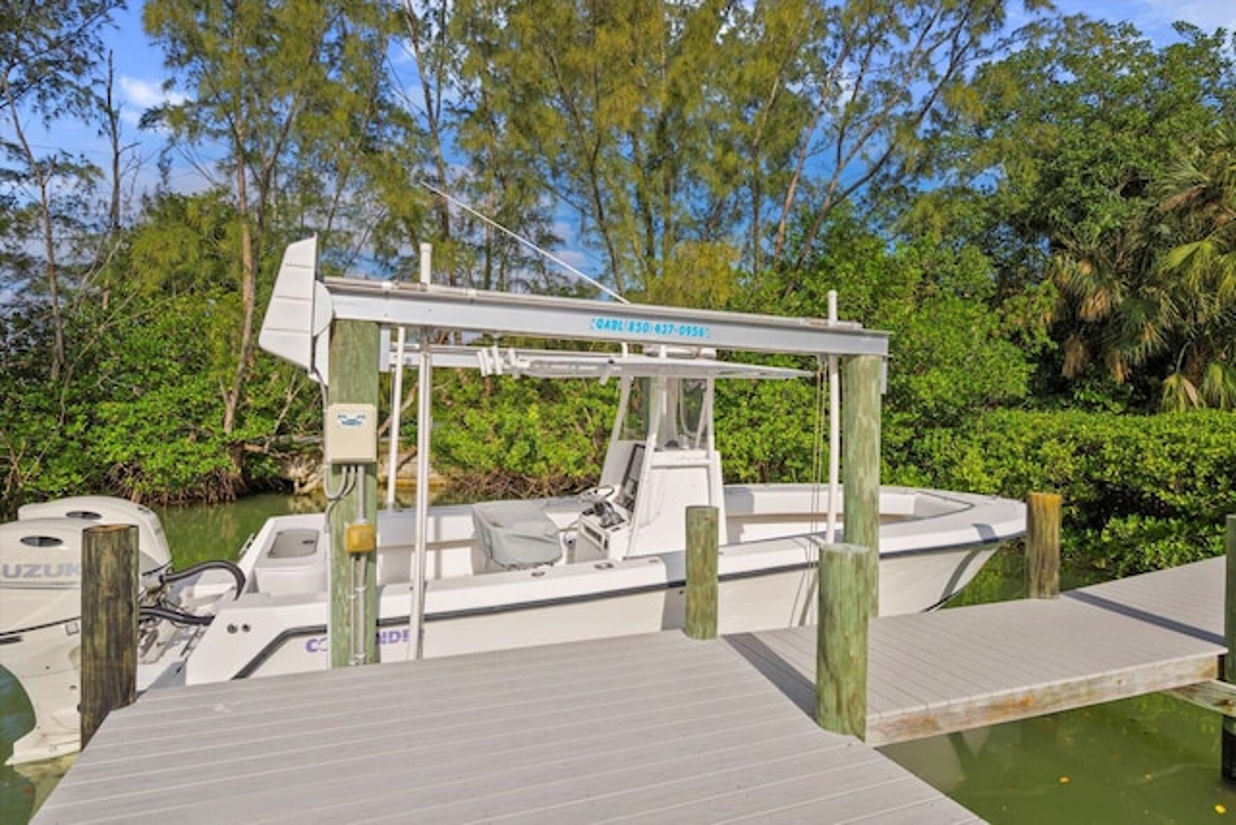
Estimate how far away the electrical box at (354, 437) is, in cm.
328.5
